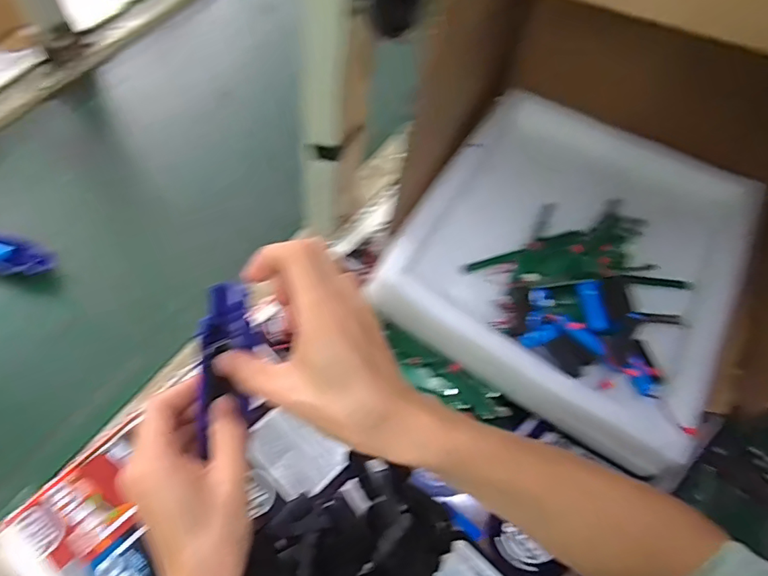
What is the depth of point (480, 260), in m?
0.460
